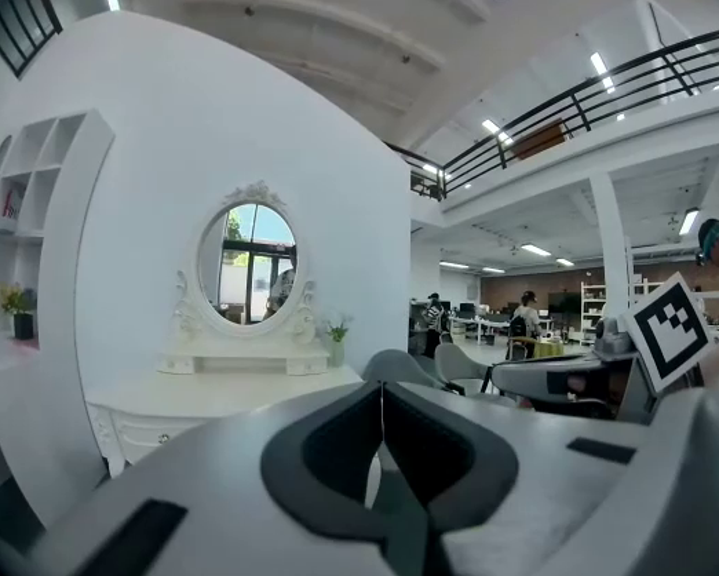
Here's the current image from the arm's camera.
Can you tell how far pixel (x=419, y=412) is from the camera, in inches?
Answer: 3.0 in
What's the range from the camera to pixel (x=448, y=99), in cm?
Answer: 278.2 cm
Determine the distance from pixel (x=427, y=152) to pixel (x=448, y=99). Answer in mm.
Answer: 1245 mm
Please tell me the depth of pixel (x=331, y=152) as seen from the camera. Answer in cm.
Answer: 108.3 cm
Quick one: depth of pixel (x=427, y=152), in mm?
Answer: 3946 mm
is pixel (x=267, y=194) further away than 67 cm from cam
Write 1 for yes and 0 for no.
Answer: 1
